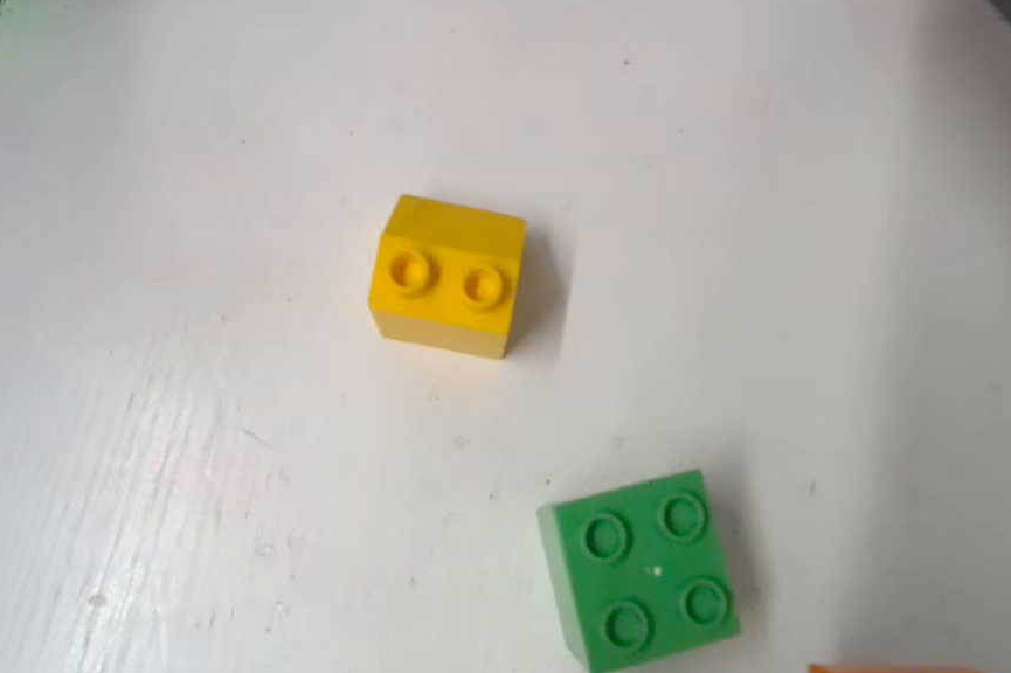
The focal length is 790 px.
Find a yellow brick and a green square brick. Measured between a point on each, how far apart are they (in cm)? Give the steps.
Yellow brick: pixel (450, 255), depth ≈ 17.4 cm
Green square brick: pixel (637, 561), depth ≈ 15.5 cm
Gap across the image ≈ 7.0 cm
Depth gap = 17.4 - 15.5 = 1.9 cm
Straight-line distance = sqrt(gap across the image^2 + depth gap^2) = sqrt(7.0^2 + 1.9^2) = 7.3 cm
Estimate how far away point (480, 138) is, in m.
0.209
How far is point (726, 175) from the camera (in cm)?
21.3
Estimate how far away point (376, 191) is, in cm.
20.5
